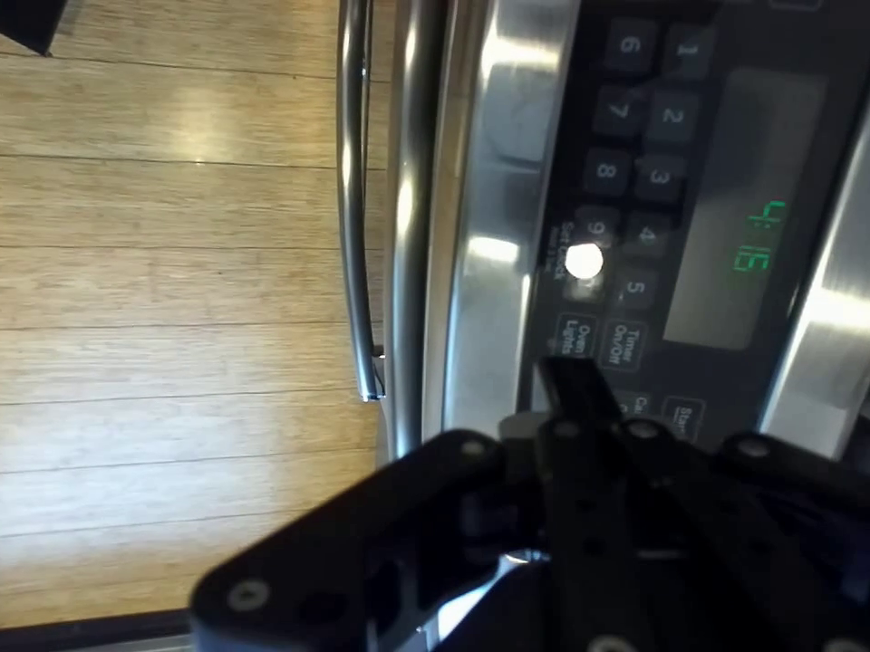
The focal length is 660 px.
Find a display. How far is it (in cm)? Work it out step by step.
Position in the image: (773, 100)
Endpoints: (711, 346), (779, 71)
Size in pixels = sqrt((779 - 711)^2 + (346 - 71)^2) = 283 px
Physical size ≈ 9.1 cm
Depth = focal length * physical size / size in pixels = 660 * 9.1 / 283 = 21.2 cm
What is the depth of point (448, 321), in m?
0.240
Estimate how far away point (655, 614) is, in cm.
8.4
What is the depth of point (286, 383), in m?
1.225
